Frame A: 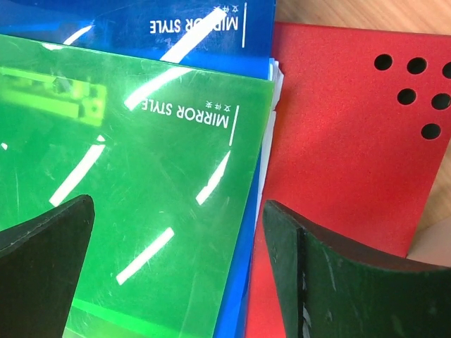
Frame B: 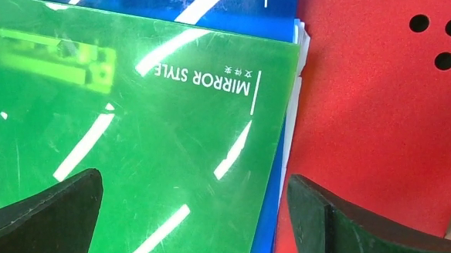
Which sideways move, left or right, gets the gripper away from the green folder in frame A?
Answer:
right
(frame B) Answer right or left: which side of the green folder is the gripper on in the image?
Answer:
right
